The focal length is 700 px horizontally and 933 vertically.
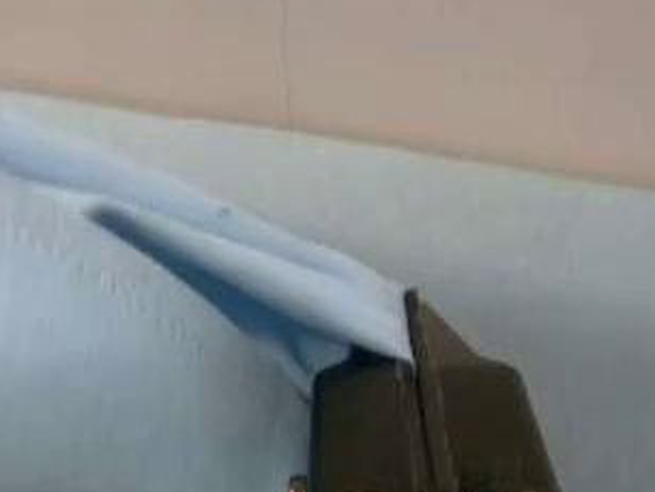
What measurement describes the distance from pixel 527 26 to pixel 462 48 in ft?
0.162

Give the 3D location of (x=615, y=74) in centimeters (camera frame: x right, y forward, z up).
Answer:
(20.3, 49.7, 9.0)

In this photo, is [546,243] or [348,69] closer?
[546,243]

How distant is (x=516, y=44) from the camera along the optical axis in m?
0.522

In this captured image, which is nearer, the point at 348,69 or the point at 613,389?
the point at 613,389

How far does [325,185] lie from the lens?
0.538 metres

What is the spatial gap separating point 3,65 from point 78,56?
11.0 cm

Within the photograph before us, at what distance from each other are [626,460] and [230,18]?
1.364 feet

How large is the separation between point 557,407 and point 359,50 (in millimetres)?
265

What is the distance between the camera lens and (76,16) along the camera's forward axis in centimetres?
69.6

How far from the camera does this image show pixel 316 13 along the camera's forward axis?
585 mm

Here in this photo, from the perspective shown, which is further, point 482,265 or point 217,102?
point 217,102

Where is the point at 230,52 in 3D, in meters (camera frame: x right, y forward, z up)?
(-0.085, 0.632, 0.126)

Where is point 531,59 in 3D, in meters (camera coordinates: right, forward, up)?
(0.149, 0.520, 0.101)

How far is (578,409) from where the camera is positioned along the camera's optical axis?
0.449 meters

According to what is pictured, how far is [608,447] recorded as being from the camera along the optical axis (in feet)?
1.461

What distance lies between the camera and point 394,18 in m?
0.557

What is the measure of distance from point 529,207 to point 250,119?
26.9 cm

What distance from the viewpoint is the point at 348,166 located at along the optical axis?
0.546m

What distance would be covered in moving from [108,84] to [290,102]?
0.204m

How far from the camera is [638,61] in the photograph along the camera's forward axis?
19.19 inches
